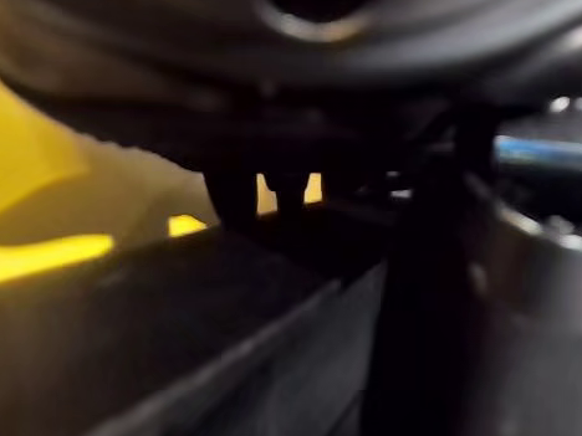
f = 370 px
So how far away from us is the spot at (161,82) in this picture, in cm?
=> Approximately 5 centimeters.
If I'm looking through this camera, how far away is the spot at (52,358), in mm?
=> Approximately 64 millimeters.
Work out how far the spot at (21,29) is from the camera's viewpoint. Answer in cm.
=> Approximately 5 centimeters.
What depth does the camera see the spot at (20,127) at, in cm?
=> Approximately 10 centimeters.
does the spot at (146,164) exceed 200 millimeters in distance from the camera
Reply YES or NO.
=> NO.
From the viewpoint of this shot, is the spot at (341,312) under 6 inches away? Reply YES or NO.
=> YES.
